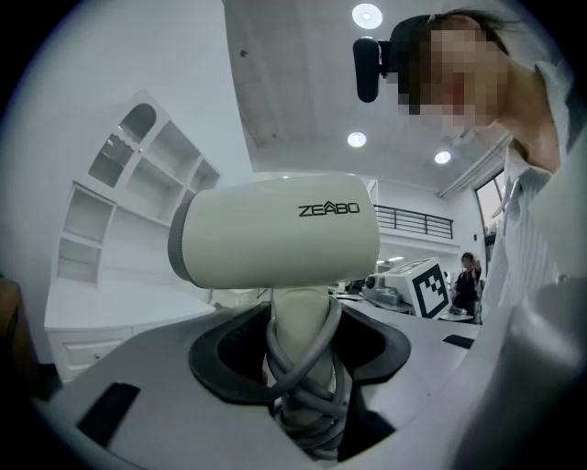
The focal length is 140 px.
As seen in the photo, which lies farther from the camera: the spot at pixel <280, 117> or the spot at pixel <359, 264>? the spot at pixel <280, 117>
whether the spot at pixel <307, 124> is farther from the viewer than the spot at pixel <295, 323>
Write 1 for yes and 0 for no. 1
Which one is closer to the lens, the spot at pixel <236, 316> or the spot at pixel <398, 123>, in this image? the spot at pixel <236, 316>
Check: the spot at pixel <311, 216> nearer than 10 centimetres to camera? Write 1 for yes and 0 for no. 1
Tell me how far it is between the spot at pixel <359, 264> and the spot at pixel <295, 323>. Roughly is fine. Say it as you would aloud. five centimetres
